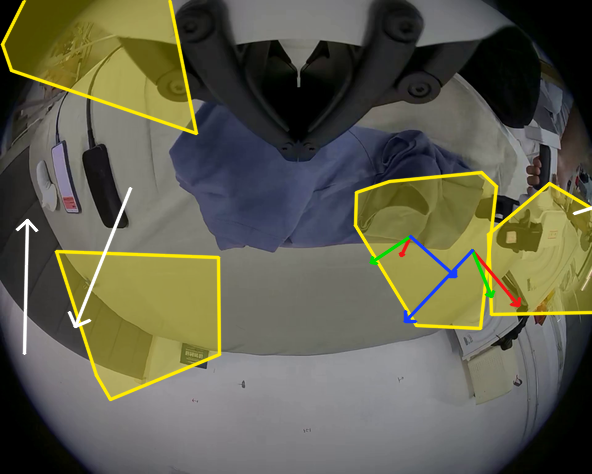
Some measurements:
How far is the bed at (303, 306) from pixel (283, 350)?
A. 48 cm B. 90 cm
A. 48 cm
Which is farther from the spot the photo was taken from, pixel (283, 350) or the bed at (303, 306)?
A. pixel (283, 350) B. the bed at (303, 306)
A. pixel (283, 350)
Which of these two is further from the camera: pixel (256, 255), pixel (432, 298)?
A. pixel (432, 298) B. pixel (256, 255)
A. pixel (432, 298)
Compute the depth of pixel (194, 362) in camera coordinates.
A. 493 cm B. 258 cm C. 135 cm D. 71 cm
D. 71 cm
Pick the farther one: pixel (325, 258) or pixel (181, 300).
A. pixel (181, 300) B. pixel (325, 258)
A. pixel (181, 300)
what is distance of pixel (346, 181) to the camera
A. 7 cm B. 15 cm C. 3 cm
B. 15 cm
